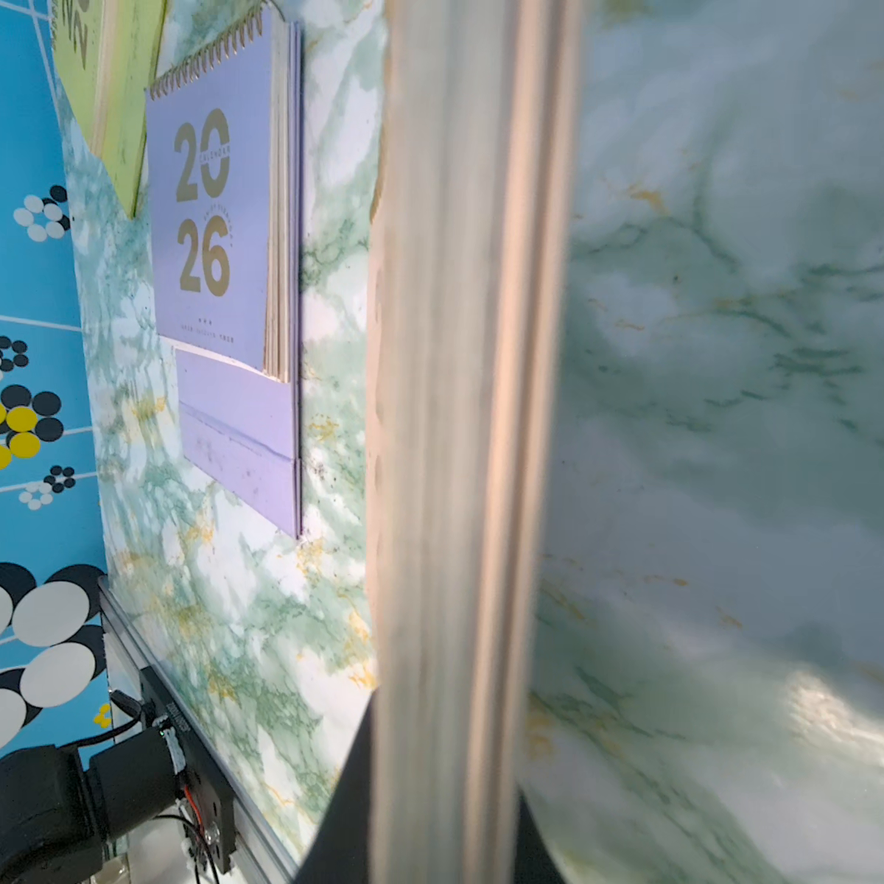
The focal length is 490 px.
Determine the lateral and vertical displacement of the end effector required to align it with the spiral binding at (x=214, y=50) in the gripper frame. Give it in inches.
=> left 3.7 / up 5.3
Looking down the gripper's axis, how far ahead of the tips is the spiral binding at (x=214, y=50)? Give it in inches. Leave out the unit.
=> 8.3
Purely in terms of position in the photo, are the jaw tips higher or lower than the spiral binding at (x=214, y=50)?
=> lower
